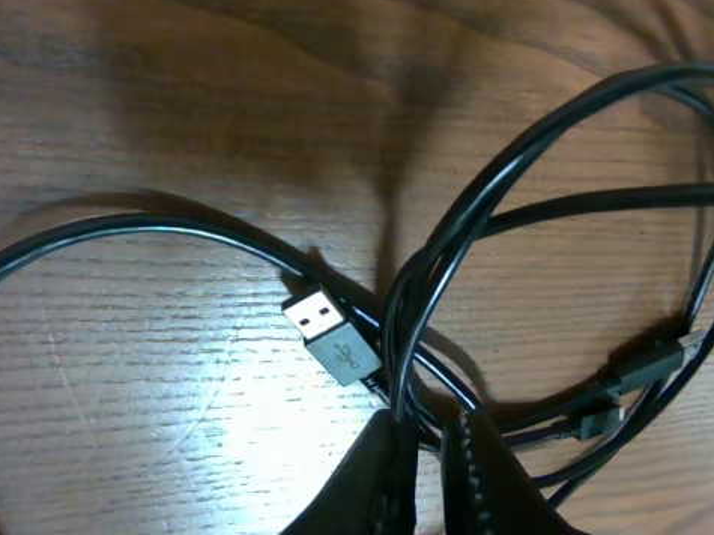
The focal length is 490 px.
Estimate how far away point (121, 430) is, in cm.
13.2
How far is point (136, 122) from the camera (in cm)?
11.0
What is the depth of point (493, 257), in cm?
15.5
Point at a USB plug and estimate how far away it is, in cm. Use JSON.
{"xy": [334, 341], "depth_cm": 13.5}
